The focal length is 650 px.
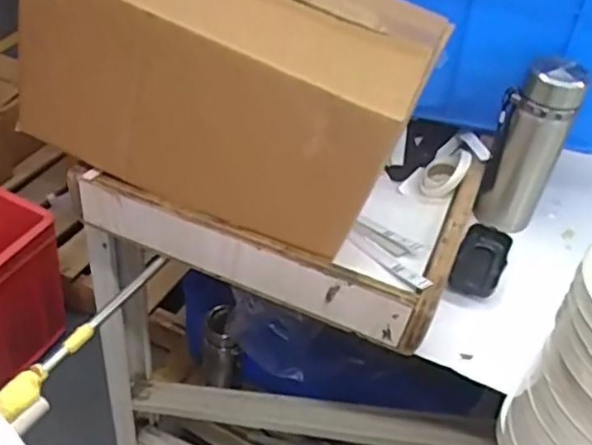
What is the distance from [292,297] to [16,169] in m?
1.40

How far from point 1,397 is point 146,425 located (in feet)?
2.10

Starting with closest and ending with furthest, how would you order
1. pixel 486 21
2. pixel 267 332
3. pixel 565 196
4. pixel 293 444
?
pixel 486 21
pixel 565 196
pixel 267 332
pixel 293 444

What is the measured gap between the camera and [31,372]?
55.1 centimetres

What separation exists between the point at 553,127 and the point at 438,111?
0.15m

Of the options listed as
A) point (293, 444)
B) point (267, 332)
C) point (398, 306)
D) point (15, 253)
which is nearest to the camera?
point (398, 306)

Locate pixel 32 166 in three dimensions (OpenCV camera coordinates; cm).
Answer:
(-73.6, -15.6, 177.5)

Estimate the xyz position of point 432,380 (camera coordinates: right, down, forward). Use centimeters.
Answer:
(20.0, 23.4, 95.6)

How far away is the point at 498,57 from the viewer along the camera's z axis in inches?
30.86

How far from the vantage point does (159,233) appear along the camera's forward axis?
653mm

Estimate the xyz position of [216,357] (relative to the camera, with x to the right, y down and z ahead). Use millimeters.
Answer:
(-134, 227, 1068)

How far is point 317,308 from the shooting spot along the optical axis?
63.6cm

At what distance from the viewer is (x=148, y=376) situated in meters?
1.06

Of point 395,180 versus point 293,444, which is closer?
point 395,180

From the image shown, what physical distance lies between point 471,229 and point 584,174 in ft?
0.70

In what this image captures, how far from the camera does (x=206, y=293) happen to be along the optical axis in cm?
109.7

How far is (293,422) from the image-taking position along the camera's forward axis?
0.87 m

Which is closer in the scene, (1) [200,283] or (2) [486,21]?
(2) [486,21]

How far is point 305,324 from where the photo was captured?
100.4cm

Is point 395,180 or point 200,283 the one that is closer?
point 395,180

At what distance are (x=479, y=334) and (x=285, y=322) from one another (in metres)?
0.39

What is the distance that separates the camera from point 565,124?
71.8cm

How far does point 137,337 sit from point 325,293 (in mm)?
503
